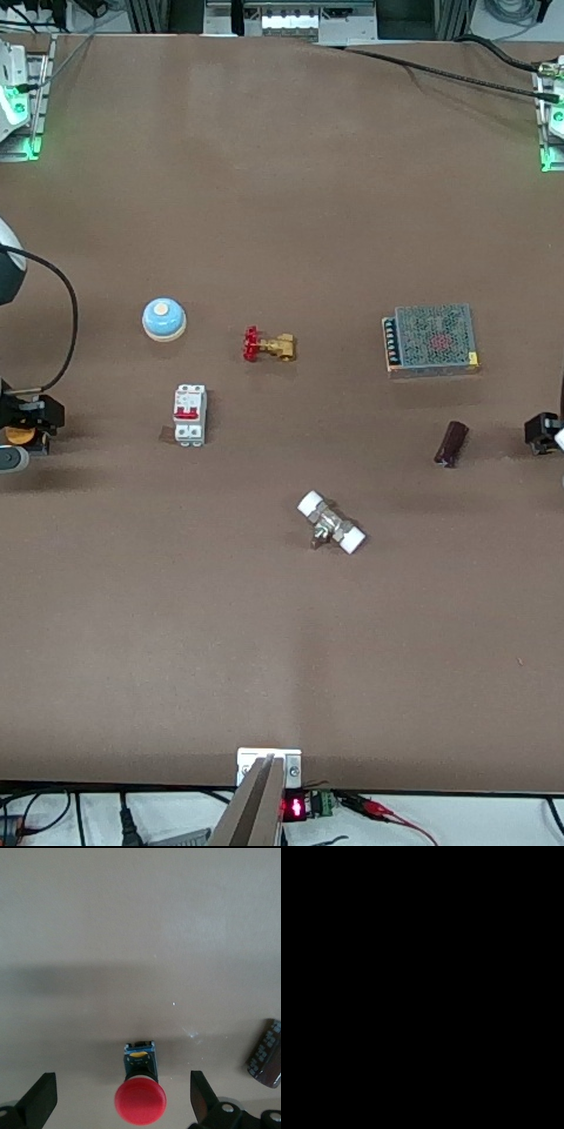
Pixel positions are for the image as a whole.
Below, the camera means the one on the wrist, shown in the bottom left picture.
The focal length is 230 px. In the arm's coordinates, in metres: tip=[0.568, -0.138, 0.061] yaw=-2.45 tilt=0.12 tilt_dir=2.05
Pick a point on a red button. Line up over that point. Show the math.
Red button: at (140, 1101)
Spot straight below the gripper: (128, 1048)
Error right in the image ≈ 0.011 m
Error up in the image ≈ -0.020 m
Image right, in the arm's axes = (cos(yaw), sin(yaw)) = (cos(-2.45), sin(-2.45)) = (-0.770, -0.638)
Image up, in the arm's axes = (-sin(yaw), cos(yaw)) = (0.638, -0.770)
Move = error right × image right + error up × image up = 0.011 × (-0.770, -0.638) + (-0.020) × (0.638, -0.770) = (-0.021, 0.008) m
Target = tip + move = (0.568, -0.138) + (-0.021, 0.008) = (0.547, -0.130) m
Distance to move = √((-0.021)² + 0.008²) = 0.022 m
Lined up to begin with (within 0.02 m)? 0.022 ≥ 0.02, so no
